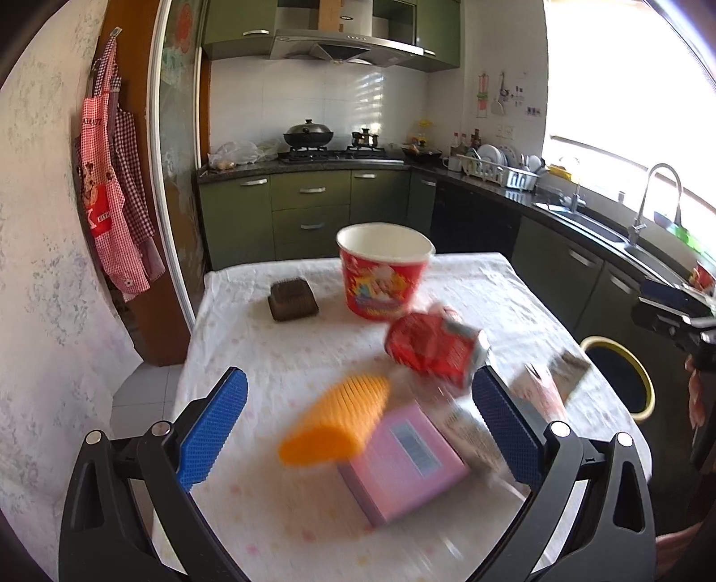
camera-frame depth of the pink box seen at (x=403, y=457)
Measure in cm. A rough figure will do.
18
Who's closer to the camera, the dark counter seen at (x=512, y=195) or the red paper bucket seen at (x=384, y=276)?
red paper bucket
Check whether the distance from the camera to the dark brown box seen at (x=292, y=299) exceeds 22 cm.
Yes.
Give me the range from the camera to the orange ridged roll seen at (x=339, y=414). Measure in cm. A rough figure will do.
16
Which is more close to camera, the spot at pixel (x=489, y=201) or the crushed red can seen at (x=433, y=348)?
crushed red can seen at (x=433, y=348)
